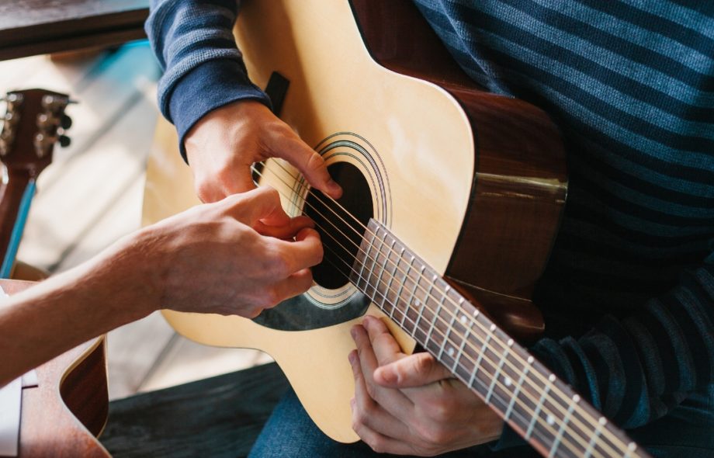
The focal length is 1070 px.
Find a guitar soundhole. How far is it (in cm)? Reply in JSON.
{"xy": [340, 224], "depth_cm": 83.1}
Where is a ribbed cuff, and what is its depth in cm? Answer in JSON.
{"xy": [209, 94], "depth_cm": 88.0}
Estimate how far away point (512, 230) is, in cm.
74.8
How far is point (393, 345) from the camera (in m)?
0.76
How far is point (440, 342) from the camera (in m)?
0.72
